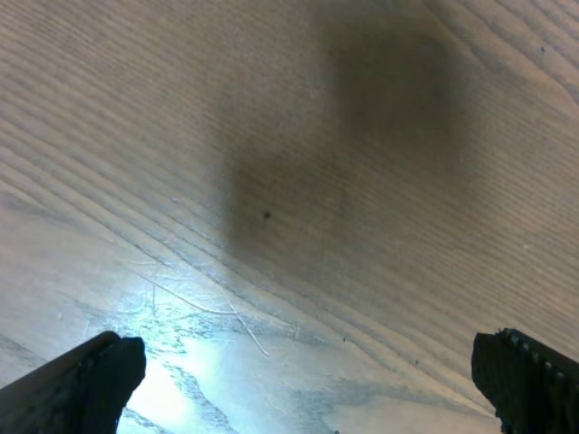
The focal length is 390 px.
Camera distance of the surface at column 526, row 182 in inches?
8.6
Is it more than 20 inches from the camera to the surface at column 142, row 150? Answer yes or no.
no
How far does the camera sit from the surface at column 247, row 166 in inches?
8.1
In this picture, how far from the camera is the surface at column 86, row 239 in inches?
7.9
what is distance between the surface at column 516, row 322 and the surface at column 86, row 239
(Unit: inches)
9.4
